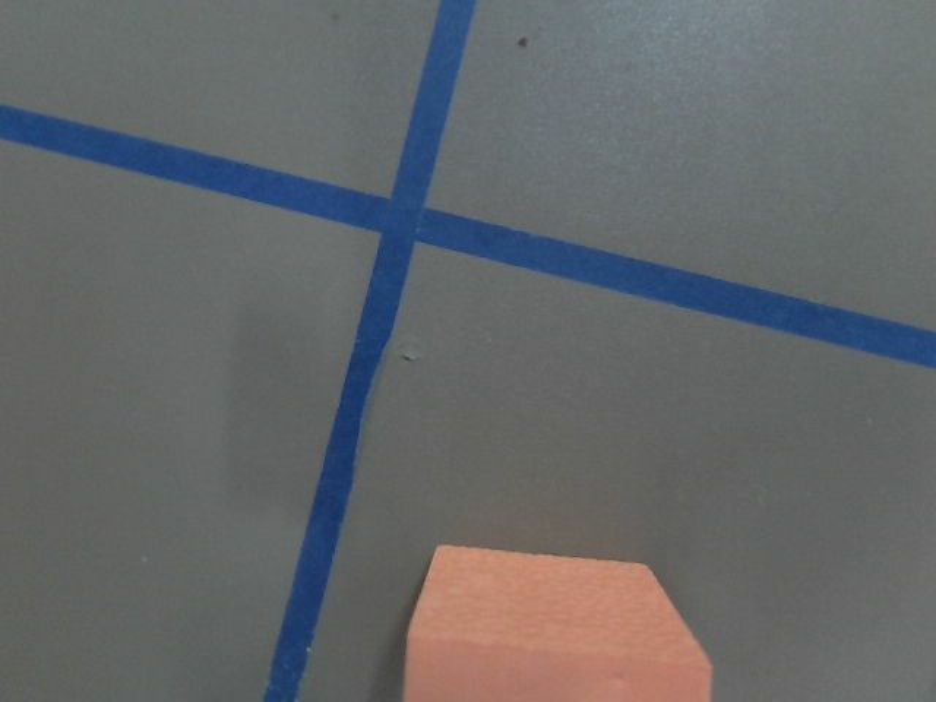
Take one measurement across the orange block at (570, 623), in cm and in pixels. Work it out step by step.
Real span ≈ 6.1 cm
Opposite edges: (411, 623), (683, 623)
Span in pixels = 683 - 411 = 272 px
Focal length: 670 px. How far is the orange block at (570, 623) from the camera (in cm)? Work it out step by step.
Depth = focal length * real span / span in pixels = 670 * 6.1 / 272 = 15.0 cm
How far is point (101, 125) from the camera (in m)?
0.197
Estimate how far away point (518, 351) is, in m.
0.193
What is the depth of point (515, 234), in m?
0.193
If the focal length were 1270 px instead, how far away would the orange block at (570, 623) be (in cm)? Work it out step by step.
Depth = focal length * real span / span in pixels = 1270 * 6.1 / 272 = 28.5 cm
